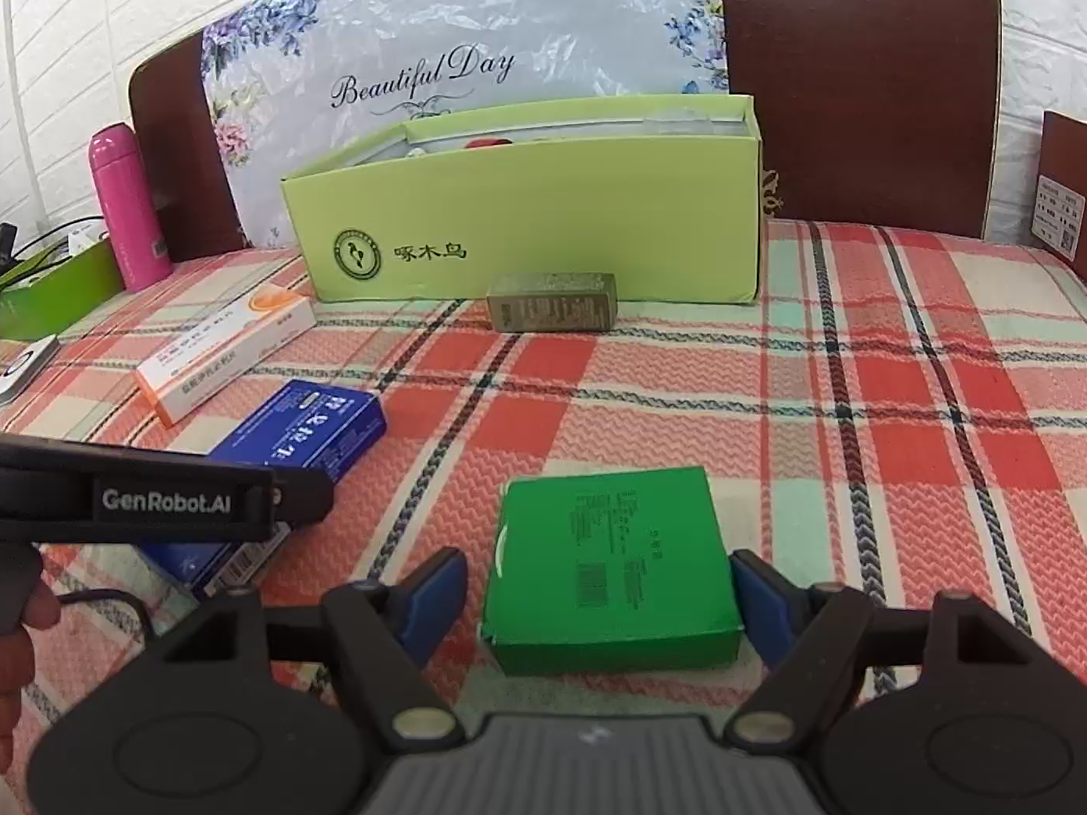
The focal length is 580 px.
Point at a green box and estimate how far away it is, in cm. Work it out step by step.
Location: (611, 571)
Edge pixels: (489, 581), (728, 565)
Size in the image = sqrt((728 - 489)**2 + (581 - 565)**2) = 240 px
Real size ~ 5.6 cm
Depth = focal length * real size / size in the image = 580 * 5.6 / 240 = 13.5 cm
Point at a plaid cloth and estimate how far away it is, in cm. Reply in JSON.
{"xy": [923, 412], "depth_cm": 21.1}
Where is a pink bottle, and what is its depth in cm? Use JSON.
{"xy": [138, 243], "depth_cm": 47.2}
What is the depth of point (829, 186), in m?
0.380
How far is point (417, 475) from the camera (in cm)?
20.8
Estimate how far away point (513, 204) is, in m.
0.277
